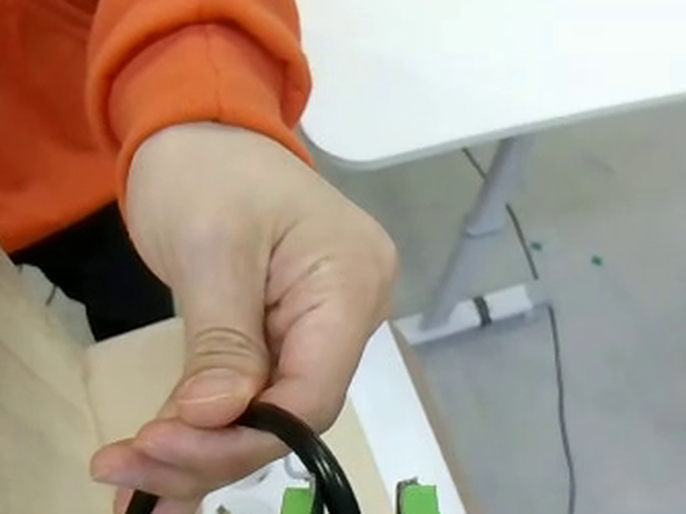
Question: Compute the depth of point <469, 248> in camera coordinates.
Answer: That's 112.4cm.

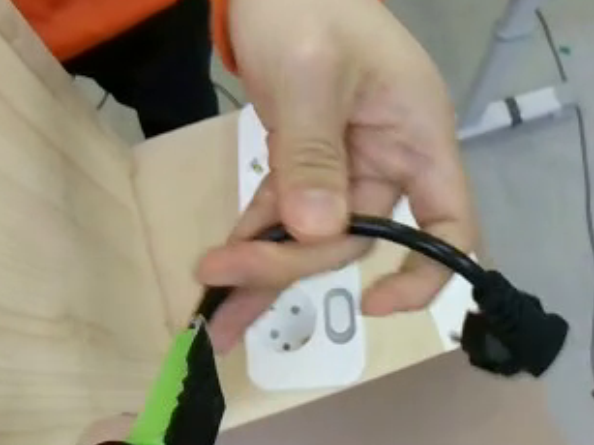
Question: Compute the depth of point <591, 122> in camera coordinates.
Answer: That's 143.0cm.

